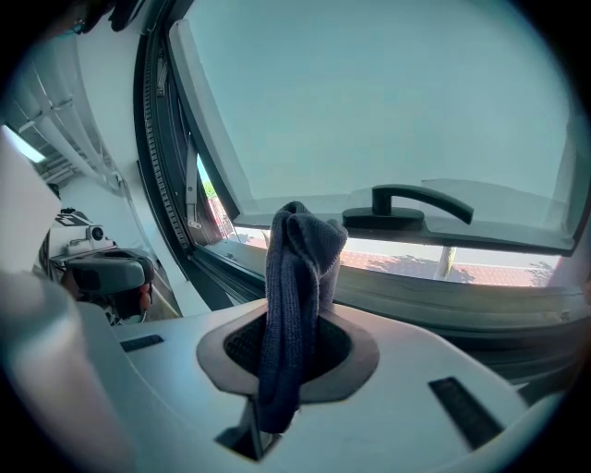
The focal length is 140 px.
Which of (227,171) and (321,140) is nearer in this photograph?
(321,140)

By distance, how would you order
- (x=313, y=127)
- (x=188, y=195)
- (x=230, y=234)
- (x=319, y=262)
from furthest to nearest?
1. (x=230, y=234)
2. (x=188, y=195)
3. (x=313, y=127)
4. (x=319, y=262)

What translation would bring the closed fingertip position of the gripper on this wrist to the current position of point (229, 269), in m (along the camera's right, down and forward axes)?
(-0.095, 0.004, 0.102)

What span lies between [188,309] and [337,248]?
1984mm

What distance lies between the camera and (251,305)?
89mm

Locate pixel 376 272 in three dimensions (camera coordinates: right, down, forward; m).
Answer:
(0.115, 0.053, 0.172)

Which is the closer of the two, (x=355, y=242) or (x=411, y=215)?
(x=411, y=215)

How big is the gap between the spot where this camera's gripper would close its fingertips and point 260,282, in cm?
6.3

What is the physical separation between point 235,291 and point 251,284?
0.032m

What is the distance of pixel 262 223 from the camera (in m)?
0.344

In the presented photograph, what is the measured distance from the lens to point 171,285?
1741mm

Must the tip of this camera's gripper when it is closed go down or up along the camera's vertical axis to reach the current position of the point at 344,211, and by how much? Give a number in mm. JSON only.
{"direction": "up", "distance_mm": 90}

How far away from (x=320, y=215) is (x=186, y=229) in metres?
0.336

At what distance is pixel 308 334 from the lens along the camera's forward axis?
0.075m

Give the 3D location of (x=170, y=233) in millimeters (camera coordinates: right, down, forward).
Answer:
(-321, 0, 295)

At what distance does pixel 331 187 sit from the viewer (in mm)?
234

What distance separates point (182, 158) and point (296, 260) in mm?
436

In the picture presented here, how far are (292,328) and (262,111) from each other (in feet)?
1.066

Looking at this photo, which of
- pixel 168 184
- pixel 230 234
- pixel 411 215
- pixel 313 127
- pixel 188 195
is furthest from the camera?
pixel 230 234

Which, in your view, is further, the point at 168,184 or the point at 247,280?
the point at 168,184

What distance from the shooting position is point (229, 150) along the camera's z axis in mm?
309

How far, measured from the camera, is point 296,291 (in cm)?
7.6

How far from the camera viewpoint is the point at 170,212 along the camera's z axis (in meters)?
0.281

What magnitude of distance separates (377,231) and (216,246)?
1.305 ft

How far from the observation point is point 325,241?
0.279 feet

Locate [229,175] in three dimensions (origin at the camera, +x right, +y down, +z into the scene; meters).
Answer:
(-0.181, -0.166, 0.360)

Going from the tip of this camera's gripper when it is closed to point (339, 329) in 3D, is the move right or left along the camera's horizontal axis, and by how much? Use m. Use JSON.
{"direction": "right", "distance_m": 0.032}
